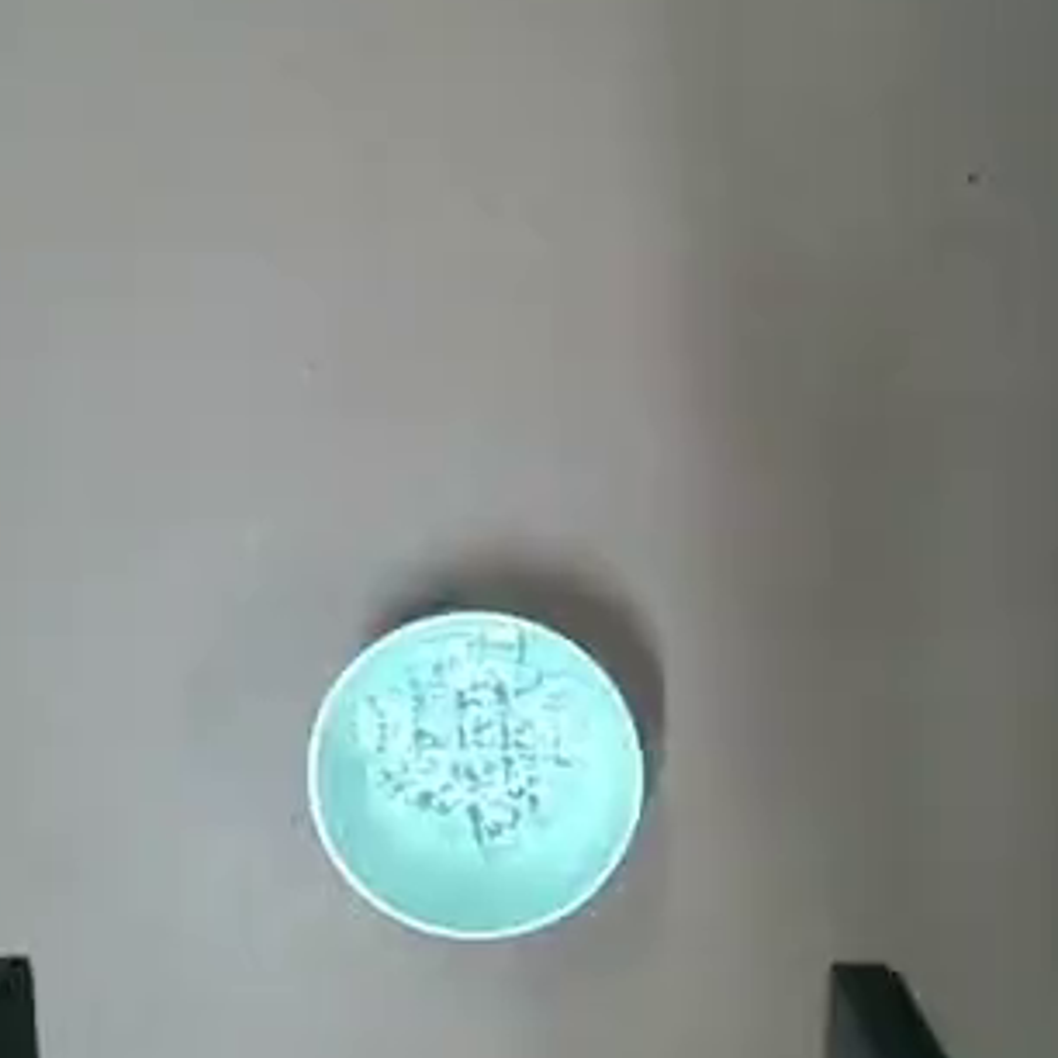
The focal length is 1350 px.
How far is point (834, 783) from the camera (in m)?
0.59
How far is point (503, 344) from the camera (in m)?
0.58
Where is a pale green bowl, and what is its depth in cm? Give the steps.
Position in the image: (478, 752)
Edge pixels: (309, 776), (644, 776)
Apparent span = 644 - 309 = 335 px
Actual span ≈ 13.9 cm
Distance from the camera = focal length · actual span / apparent span = 1350 · 13.9 / 335 = 56.0 cm
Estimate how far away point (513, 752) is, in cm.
58.1
